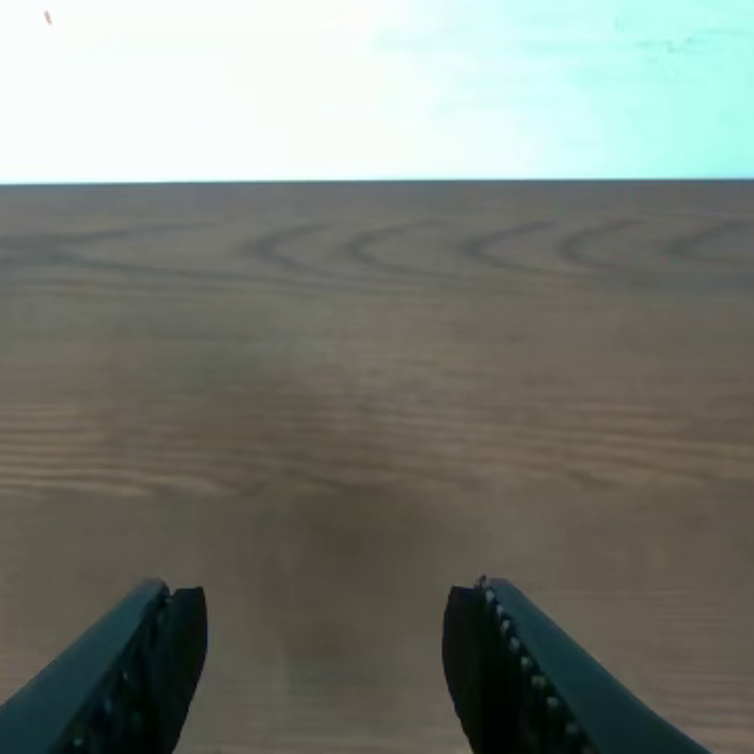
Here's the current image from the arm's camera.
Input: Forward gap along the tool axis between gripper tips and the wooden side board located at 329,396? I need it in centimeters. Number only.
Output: 40.7
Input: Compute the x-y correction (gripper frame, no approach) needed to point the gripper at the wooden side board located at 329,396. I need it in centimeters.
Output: right by 0.1 and down by 17.9
